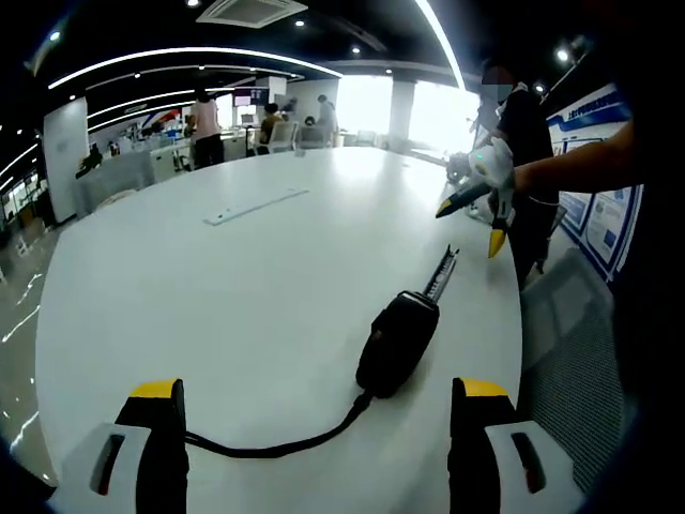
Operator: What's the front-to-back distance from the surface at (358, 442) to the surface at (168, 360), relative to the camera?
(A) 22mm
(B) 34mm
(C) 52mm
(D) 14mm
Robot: B
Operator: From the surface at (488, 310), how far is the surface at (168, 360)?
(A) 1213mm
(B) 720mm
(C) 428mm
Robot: C
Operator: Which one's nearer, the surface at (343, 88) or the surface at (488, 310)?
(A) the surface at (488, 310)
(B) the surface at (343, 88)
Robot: A
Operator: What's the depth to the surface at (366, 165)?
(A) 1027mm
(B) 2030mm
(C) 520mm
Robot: A
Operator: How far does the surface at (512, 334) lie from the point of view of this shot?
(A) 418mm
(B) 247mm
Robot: B
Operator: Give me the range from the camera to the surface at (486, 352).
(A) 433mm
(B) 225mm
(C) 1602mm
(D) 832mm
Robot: B
